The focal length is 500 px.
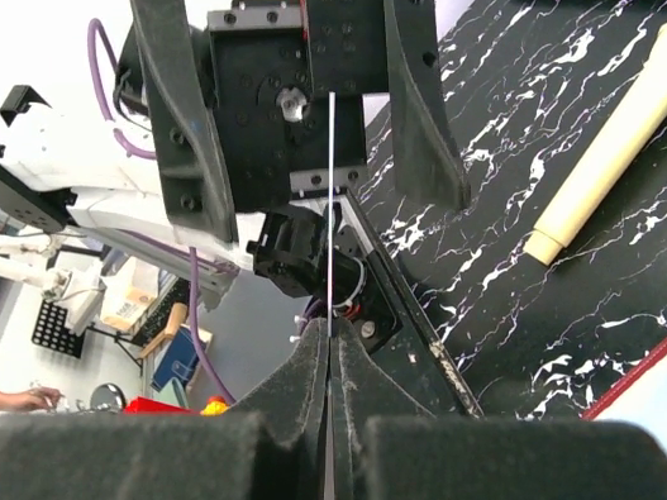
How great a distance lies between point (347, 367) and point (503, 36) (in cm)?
61.8

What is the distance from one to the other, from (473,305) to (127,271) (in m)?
0.855

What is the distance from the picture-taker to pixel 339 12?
0.238m

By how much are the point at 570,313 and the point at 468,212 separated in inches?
6.55

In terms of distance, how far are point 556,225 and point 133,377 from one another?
2835mm

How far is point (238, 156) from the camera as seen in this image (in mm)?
242

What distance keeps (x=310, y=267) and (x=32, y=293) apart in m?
2.731

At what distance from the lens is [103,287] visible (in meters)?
1.293

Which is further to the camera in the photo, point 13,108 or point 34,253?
point 34,253

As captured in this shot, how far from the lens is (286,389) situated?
9.0 centimetres

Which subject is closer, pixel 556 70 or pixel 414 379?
pixel 414 379

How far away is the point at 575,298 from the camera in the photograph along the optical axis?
39.0cm

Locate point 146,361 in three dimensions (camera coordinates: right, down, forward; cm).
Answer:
(-39.6, 23.6, 104.1)

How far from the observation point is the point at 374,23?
24.3cm

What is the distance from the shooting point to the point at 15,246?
4.266 ft

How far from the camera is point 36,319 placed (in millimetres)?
2615

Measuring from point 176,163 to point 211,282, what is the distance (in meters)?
0.698

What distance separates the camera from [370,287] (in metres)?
0.575

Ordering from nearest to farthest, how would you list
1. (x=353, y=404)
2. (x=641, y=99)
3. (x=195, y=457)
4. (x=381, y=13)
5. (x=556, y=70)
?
(x=195, y=457) < (x=353, y=404) < (x=381, y=13) < (x=641, y=99) < (x=556, y=70)

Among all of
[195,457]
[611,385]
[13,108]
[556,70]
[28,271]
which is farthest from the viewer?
[28,271]

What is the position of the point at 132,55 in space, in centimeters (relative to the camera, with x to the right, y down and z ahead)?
(-11.1, -10.8, 27.6)

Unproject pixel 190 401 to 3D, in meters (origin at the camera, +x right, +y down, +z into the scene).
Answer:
(-0.232, 0.247, 0.798)

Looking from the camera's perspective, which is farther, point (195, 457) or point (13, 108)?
point (13, 108)
